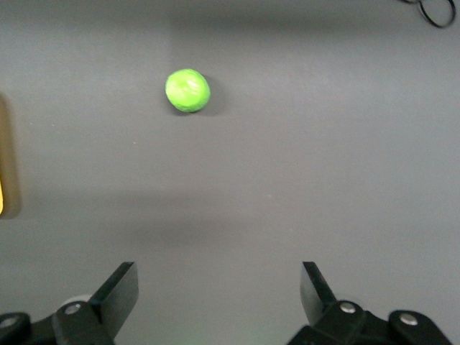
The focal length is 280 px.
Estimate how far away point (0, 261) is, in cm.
59.9
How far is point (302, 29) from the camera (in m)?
0.501
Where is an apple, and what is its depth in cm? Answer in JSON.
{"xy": [187, 90], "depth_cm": 46.4}
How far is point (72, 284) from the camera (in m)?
0.609
